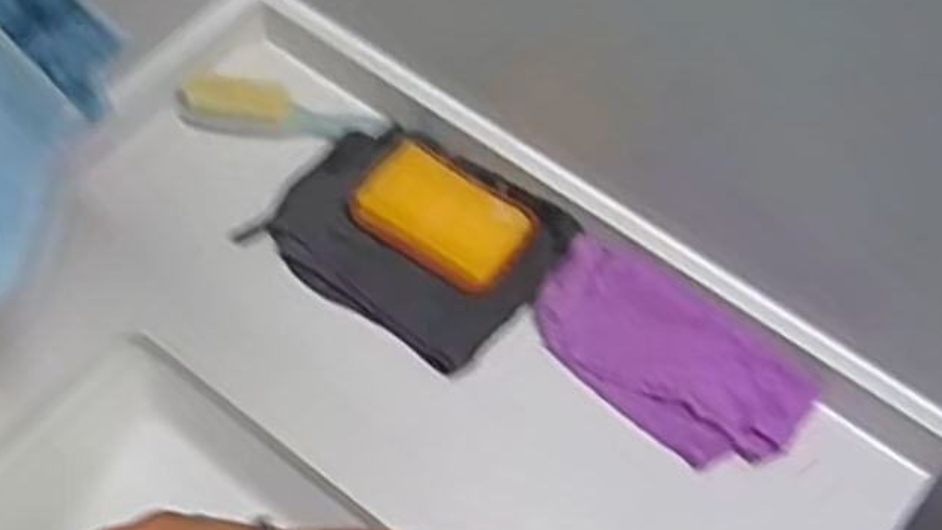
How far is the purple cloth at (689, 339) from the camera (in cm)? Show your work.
Opposite edges: (553, 272), (787, 448)
Real span ≈ 18.8 cm
Apparent span = √((787 − 553)² + (448 − 272)²) = 293 px
Focal length ≈ 1150 px
Distance = focal length × real span ÷ apparent span = 1150 × 18.8 ÷ 293 = 73.8 cm
